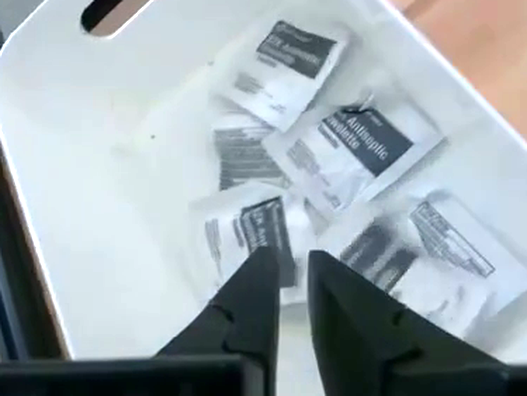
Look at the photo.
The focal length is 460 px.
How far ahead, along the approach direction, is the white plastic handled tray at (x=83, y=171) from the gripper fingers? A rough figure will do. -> That'd be 8 cm.
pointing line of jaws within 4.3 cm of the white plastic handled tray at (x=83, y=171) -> no
